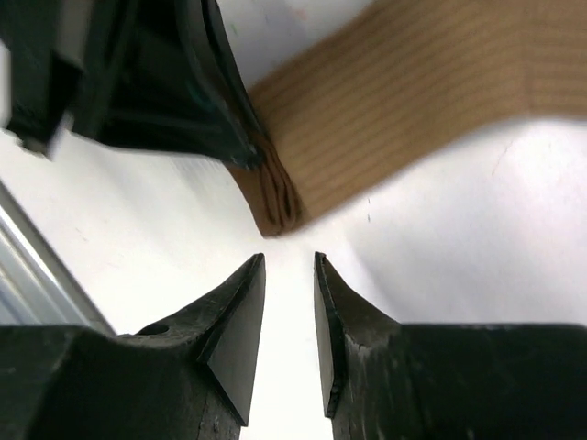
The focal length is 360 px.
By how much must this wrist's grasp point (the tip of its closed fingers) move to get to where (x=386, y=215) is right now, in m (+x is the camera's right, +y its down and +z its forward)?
(0.052, -0.020, 0.049)

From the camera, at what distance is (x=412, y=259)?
0.200 meters

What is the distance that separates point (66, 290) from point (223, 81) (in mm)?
234

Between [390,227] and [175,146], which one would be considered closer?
[175,146]

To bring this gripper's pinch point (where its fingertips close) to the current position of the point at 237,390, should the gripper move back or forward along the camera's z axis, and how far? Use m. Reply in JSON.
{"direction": "back", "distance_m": 0.058}

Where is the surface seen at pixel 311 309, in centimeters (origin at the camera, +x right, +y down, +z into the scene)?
(0.6, 5.7, 22.7)

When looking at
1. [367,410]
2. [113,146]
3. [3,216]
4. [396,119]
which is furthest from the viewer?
[3,216]

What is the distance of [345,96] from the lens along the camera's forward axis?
0.605 feet

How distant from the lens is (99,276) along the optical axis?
0.887 feet

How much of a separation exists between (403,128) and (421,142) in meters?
0.011

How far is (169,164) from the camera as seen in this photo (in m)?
0.227

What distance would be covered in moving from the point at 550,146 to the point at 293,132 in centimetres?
12.4

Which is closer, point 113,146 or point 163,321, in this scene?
point 163,321

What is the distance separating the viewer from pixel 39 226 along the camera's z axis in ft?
0.900

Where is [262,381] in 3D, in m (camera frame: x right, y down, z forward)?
(-0.027, 0.116, 0.253)

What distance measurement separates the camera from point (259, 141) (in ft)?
0.616

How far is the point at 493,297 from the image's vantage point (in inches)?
7.61

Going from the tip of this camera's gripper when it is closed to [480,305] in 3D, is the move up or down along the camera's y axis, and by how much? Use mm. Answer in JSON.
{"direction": "down", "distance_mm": 30}

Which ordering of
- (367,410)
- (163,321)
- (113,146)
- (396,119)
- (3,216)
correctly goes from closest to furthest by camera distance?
(367,410) < (163,321) < (113,146) < (396,119) < (3,216)

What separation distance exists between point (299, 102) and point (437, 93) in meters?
0.069

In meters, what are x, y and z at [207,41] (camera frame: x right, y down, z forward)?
(-0.034, -0.064, 0.130)

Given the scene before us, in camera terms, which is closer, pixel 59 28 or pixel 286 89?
pixel 59 28

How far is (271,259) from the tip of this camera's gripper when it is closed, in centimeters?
7.7

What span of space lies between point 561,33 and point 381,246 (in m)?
0.127

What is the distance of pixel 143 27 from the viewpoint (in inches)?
4.57

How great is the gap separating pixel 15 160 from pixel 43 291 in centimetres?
10.5

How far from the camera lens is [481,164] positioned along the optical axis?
0.583ft
